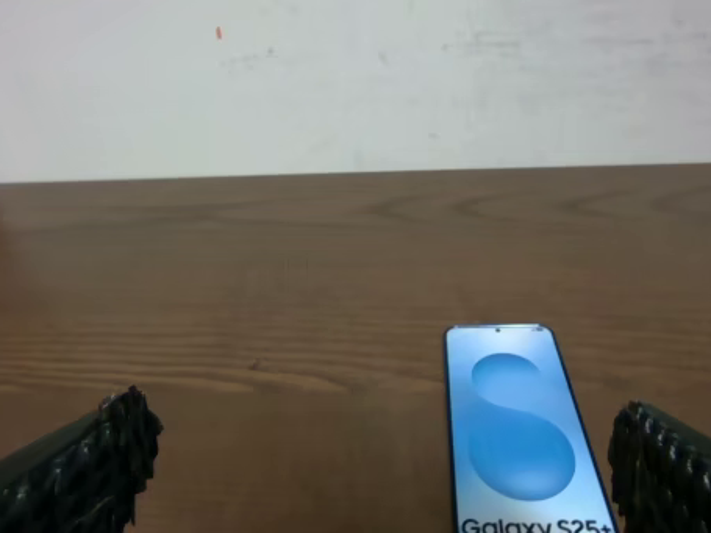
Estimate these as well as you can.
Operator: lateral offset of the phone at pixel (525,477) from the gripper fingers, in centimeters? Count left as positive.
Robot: -7.3
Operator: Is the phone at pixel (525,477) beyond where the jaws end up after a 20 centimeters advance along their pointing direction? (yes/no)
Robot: No
